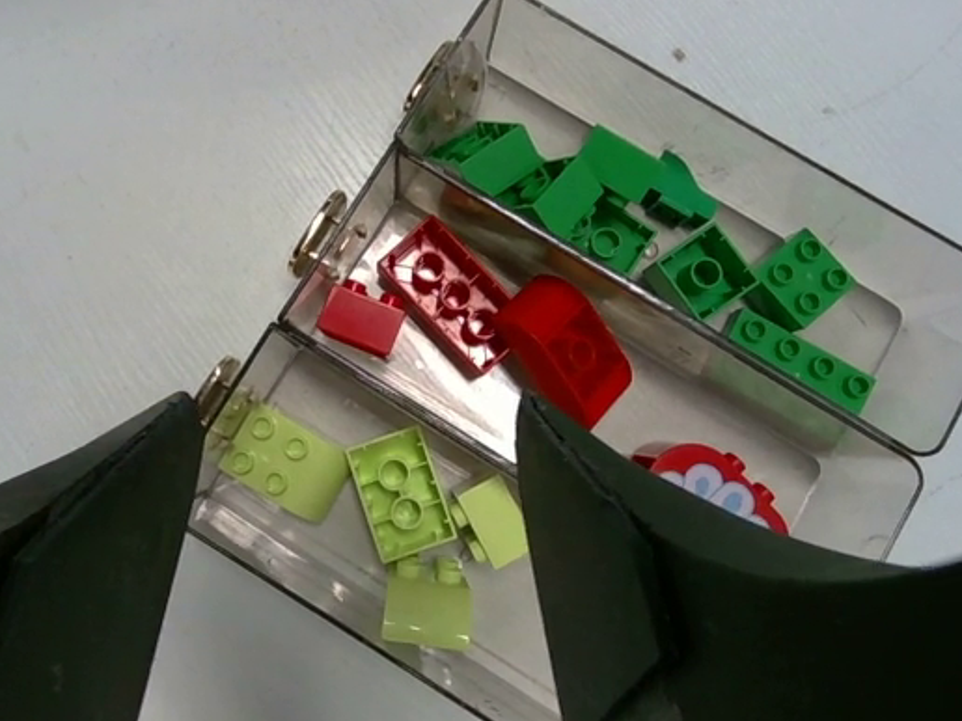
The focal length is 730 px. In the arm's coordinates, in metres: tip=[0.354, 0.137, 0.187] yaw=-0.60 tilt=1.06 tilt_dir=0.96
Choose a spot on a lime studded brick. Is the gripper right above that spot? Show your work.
Lime studded brick: at (401, 498)
Going straight down, the gripper lands at: (369, 436)
Gap right in the image ≈ 0.013 m
Gap up in the image ≈ -0.024 m
Image right, in the arm's axes = (cos(yaw), sin(yaw)) = (cos(-0.60), sin(-0.60)) = (0.825, -0.565)
Image up, in the arm's axes = (-sin(yaw), cos(yaw)) = (0.565, 0.825)
Move = gap right * image right + gap up * image up = 0.013 * (0.825, -0.565) + (-0.024) * (0.565, 0.825) = (-0.003, -0.027) m
New position = tip + move = (0.354, 0.137) + (-0.003, -0.027) = (0.351, 0.110) m
Length of the move = sqrt((-0.003)^2 + (-0.027)^2) = 0.027 m
Lined up (within 0.02 m)? 0.027 >= 0.02, so no
